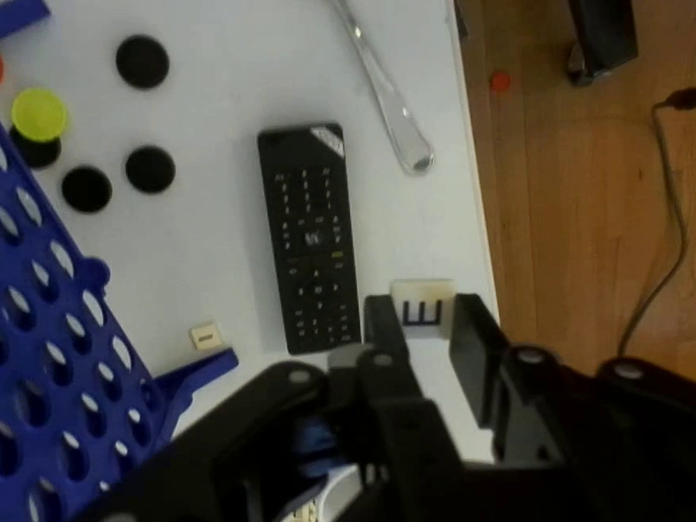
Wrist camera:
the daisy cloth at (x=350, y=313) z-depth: not found
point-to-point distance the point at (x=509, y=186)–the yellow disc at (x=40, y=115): 33.4 inches
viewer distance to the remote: 15.3 inches
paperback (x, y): no paperback in view
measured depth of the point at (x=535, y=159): 41.1 inches
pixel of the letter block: (x=422, y=304)
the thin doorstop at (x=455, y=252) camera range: no thin doorstop in this image
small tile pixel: (x=206, y=336)
